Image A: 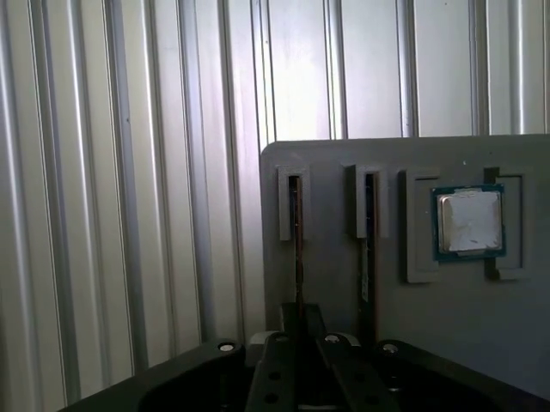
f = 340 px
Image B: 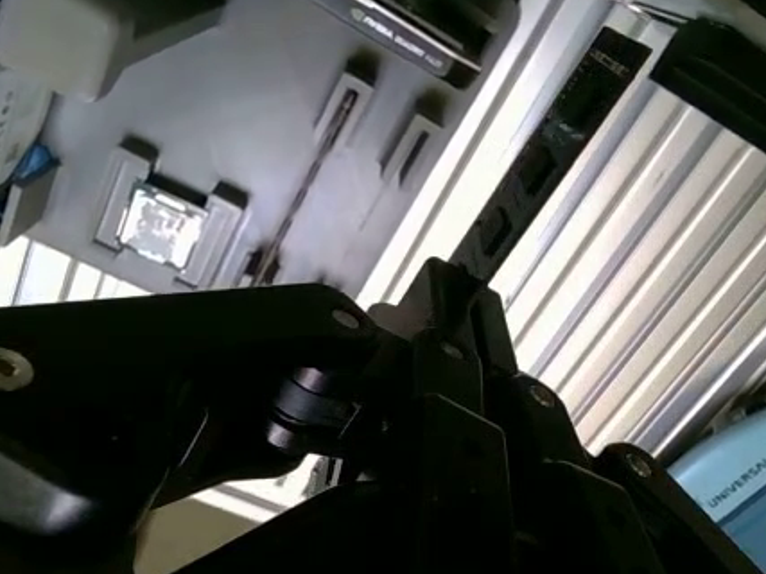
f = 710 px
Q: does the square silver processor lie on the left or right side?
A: left
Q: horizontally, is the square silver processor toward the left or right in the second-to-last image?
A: right
